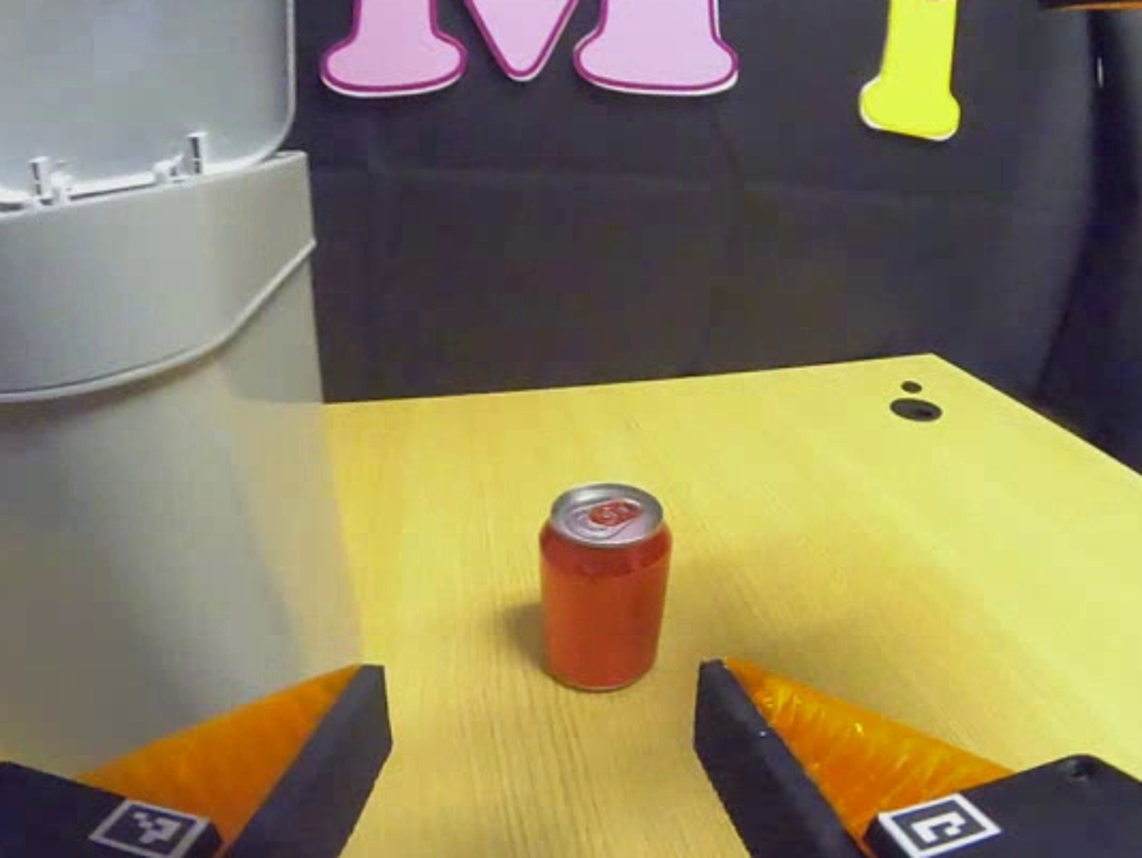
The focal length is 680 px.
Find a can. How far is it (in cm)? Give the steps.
Location: (599, 533)
Edges: (542, 587), (666, 587)
Size in pixels = 666 − 542 = 124 px
Physical size ≈ 5.9 cm
Depth = focal length × physical size / size in pixels = 680 × 5.9 / 124 = 32.4 cm
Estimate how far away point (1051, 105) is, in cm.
61.9
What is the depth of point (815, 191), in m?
0.63
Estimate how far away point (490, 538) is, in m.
0.47
